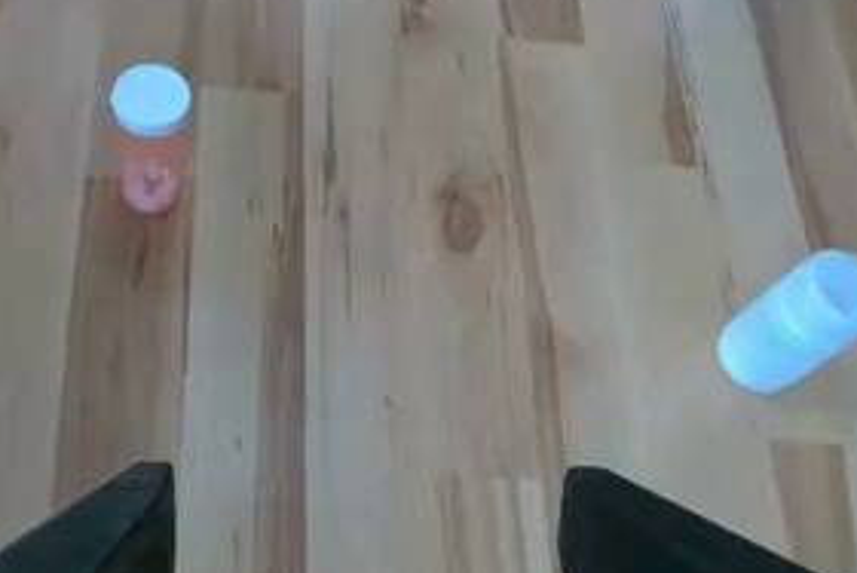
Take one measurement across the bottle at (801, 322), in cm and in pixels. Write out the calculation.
Actual size ≈ 3.3 cm
Edges: (775, 286), (828, 361)
Size in the image = √((828 - 775)² + (361 - 286)²) = 92 px
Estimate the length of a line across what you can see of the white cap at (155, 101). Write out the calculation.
Actual size ≈ 2.7 cm
Edges: (111, 101), (191, 101)
Size in the image = 191 - 111 = 80 px
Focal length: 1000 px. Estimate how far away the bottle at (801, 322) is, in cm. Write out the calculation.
Depth = focal length · actual size / size in the image = 1000 · 3.3 / 92 = 35.9 cm
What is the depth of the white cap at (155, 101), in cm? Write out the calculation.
Depth = focal length · actual size / size in the image = 1000 · 2.7 / 80 = 33.8 cm
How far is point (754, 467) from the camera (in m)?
0.38
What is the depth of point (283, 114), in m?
0.42
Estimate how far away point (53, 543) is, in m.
0.08
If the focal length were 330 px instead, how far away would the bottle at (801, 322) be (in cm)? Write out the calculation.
Depth = focal length · actual size / size in the image = 330 · 3.3 / 92 = 11.8 cm
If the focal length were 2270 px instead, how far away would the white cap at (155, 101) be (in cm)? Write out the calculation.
Depth = focal length · actual size / size in the image = 2270 · 2.7 / 80 = 76.6 cm
